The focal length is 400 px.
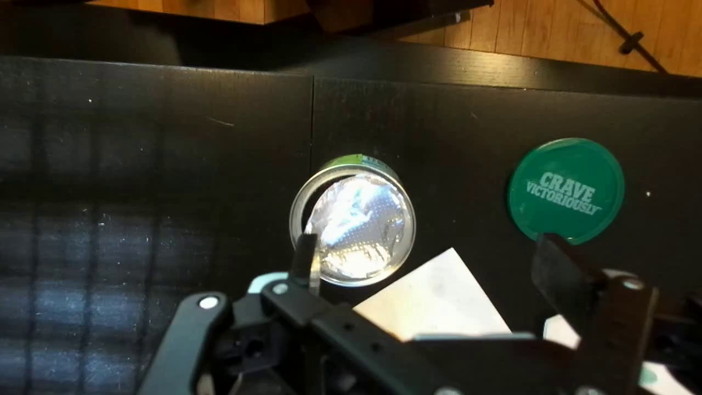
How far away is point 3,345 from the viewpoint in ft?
1.236

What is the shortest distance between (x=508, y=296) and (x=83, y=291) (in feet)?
1.231

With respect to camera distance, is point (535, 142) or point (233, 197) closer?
point (535, 142)

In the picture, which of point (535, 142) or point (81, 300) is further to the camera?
point (81, 300)

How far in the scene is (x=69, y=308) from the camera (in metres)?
0.366

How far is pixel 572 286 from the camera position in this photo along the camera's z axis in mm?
133

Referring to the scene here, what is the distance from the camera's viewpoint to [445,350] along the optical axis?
90 millimetres

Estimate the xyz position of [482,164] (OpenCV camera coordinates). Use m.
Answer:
(0.102, -0.029, 0.317)

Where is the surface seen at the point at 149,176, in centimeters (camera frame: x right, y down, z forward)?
(-17.0, -2.0, 33.6)

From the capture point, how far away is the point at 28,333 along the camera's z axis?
14.69 inches

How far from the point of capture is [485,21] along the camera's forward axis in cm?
97.0

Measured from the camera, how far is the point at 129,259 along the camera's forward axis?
35.4 centimetres

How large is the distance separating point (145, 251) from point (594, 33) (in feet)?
3.518

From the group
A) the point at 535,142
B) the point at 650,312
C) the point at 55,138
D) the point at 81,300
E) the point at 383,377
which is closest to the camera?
the point at 383,377

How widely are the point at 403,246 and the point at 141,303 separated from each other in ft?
0.832

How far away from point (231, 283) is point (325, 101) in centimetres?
17.8

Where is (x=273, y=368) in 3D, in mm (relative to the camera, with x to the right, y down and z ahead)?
(-23, 48, 115)

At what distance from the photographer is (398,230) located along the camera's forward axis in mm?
258

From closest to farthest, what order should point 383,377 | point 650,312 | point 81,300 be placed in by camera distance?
point 383,377 → point 650,312 → point 81,300

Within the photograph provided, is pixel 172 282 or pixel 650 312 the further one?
pixel 172 282

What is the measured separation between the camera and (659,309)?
0.113 meters

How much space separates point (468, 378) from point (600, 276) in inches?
2.90

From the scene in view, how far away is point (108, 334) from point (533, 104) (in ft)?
1.367
